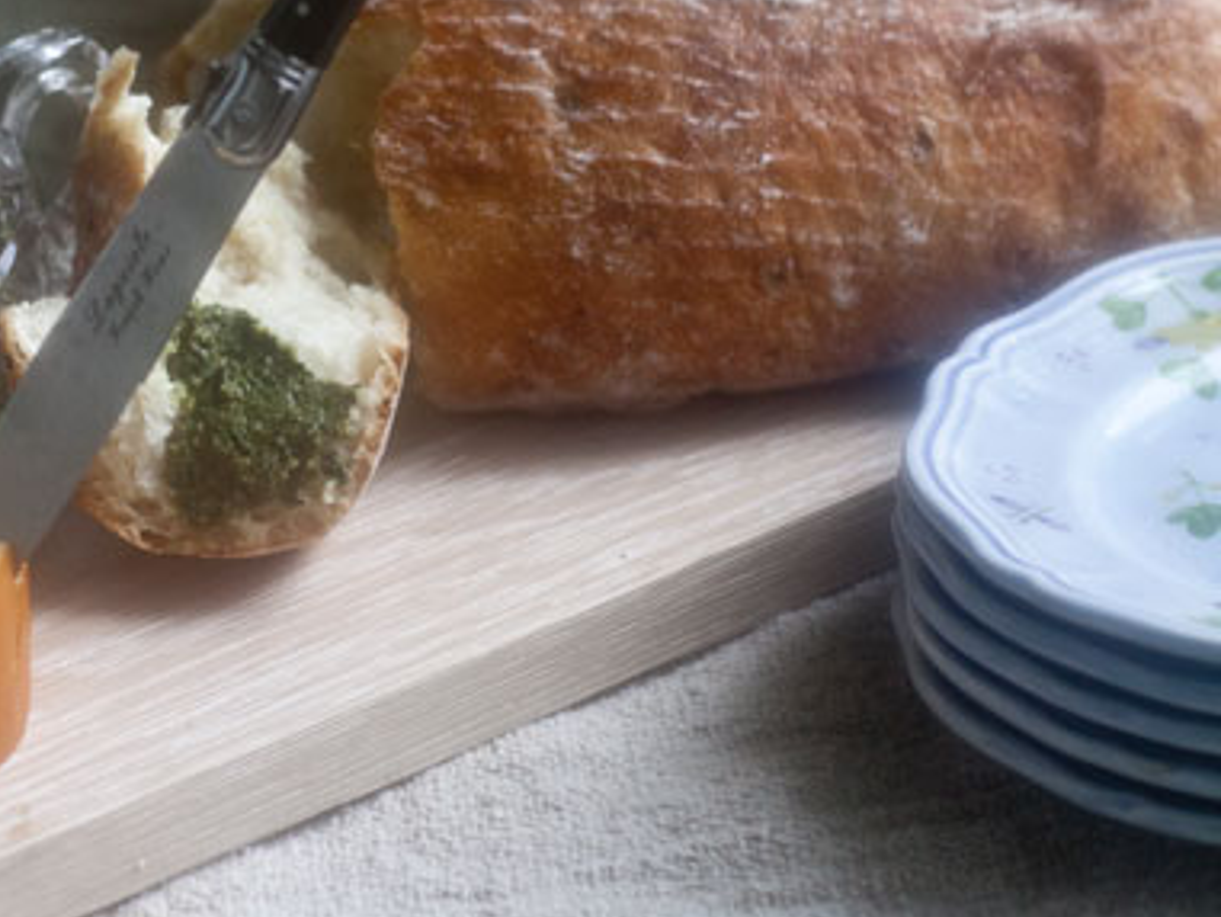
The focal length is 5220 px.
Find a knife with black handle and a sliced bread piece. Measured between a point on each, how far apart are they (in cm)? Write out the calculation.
Knife with black handle: pixel (267, 81), depth ≈ 100.1 cm
Sliced bread piece: pixel (238, 360), depth ≈ 104.0 cm
Difference across the image ≈ 5.6 cm
Depth difference = 104.0 − 100.1 = 3.9 cm
Straight-line distance = √(difference across the image² + depth difference²) = √(5.6² + 3.9²) = 6.8 cm
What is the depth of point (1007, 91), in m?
1.114
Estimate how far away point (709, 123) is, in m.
1.094
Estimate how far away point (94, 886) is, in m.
0.967
